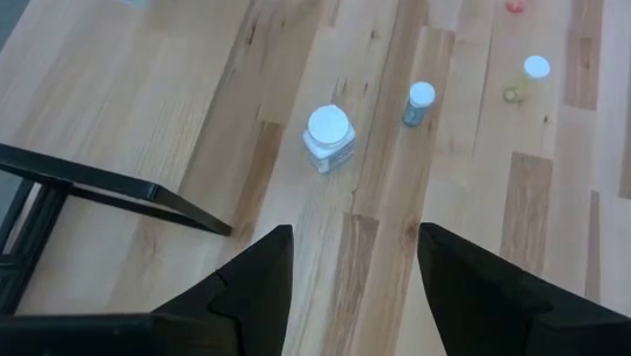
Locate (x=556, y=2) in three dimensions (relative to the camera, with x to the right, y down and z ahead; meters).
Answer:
(0.317, -0.231, 0.486)

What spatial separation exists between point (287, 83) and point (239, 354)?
0.436 m

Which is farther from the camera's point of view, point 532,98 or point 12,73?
point 532,98

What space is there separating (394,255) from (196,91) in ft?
0.847

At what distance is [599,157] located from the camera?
42.5 centimetres

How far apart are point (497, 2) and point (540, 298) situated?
0.537 meters

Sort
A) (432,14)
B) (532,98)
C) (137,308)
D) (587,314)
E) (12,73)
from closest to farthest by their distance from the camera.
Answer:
1. (587,314)
2. (12,73)
3. (137,308)
4. (532,98)
5. (432,14)

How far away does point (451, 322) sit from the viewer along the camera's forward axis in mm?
85

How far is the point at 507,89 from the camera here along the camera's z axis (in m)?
0.455

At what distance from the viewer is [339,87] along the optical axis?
0.466m

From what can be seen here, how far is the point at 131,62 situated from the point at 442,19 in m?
0.380

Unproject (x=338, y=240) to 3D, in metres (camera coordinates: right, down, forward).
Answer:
(0.026, 0.068, 0.414)

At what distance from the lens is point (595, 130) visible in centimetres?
43.4

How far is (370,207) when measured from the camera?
423 millimetres

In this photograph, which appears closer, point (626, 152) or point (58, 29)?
point (58, 29)

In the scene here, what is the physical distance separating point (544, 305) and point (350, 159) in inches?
15.03

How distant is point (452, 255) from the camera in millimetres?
83

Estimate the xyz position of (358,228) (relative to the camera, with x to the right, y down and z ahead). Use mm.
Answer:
(48, 56, 416)

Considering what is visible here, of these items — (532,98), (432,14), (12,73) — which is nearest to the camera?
(12,73)

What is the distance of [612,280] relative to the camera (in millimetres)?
387

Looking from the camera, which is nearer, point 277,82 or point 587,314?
point 587,314

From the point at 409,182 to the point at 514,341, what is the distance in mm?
374

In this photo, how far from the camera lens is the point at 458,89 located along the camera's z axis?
0.458 m
